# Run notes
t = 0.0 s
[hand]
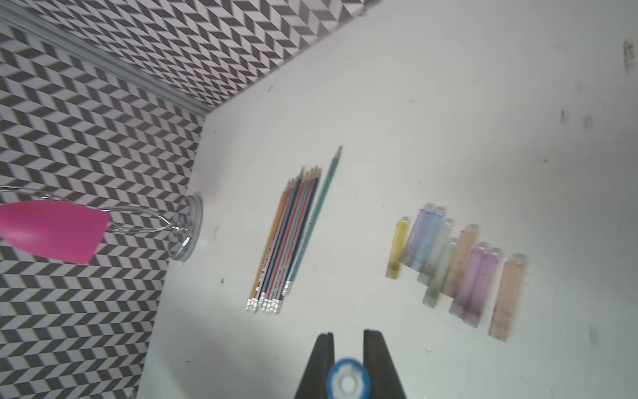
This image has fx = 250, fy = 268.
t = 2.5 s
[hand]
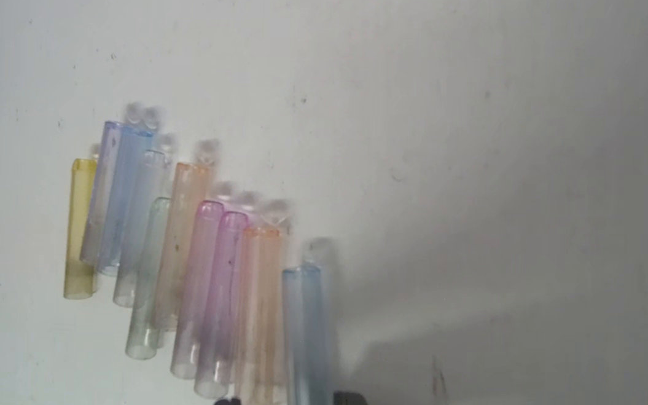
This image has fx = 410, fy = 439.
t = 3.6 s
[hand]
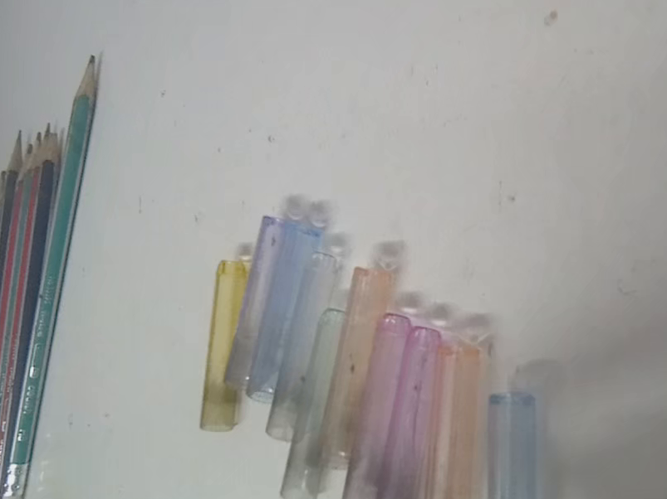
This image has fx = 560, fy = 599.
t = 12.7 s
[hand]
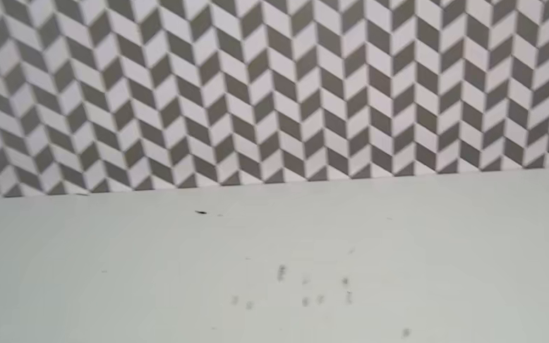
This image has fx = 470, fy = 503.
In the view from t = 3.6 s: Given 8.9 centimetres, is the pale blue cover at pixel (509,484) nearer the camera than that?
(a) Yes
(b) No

b

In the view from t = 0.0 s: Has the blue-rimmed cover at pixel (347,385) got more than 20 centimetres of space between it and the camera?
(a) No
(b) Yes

a

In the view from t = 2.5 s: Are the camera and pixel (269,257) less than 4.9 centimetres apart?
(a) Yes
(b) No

b

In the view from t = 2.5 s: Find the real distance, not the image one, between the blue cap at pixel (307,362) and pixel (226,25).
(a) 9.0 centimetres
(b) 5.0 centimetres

a

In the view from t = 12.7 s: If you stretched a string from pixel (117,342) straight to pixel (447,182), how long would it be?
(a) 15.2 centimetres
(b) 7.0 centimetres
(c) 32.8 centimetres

c

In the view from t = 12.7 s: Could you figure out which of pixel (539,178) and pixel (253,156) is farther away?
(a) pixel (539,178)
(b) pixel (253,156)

b

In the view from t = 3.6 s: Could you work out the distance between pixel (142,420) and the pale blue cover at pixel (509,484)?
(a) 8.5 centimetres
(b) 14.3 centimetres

b

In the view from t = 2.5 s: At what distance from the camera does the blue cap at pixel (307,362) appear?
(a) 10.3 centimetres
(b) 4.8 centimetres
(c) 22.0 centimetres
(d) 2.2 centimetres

a

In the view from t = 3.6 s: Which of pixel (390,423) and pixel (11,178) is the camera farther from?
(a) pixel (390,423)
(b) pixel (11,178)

b

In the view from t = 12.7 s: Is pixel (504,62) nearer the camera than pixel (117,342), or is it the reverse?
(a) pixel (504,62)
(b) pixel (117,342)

b

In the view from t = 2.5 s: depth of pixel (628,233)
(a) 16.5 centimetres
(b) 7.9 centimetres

b

